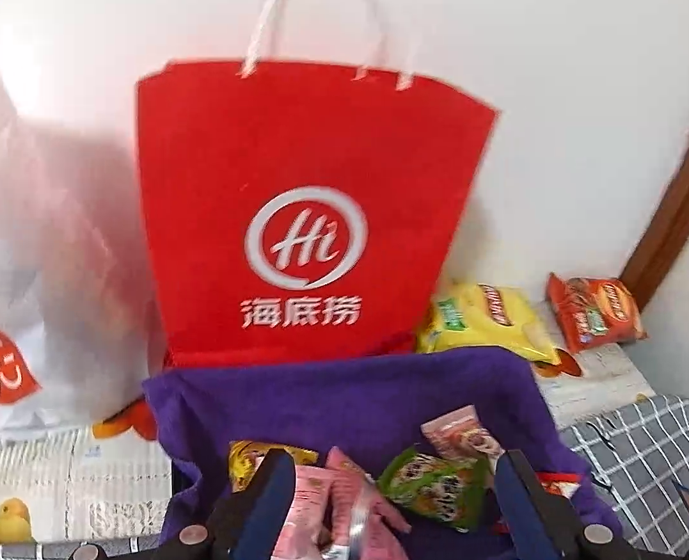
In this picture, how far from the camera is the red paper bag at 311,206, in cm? about 26.4 cm
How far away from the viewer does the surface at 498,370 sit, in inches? about 14.7 in
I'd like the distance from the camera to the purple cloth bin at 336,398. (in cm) about 34.5 cm
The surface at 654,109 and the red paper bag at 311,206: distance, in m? about 0.487 m
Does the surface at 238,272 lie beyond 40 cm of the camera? no
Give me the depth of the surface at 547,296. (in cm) about 55.9 cm
